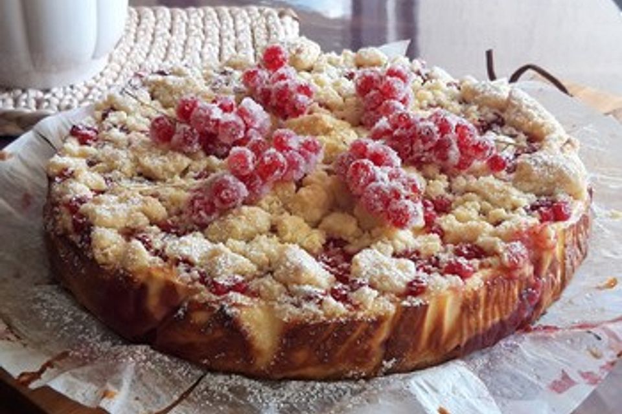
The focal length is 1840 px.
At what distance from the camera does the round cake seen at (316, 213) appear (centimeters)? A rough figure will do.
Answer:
It's about 87 cm away.
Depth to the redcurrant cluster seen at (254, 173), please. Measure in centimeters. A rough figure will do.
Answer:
It's 87 cm away.
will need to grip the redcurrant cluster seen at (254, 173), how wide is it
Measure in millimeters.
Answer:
Something like 25 mm.
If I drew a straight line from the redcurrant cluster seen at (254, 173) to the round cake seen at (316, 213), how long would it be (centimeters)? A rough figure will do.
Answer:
About 3 cm, straight-line.
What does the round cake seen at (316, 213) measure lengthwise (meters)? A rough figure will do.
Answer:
0.26 m.
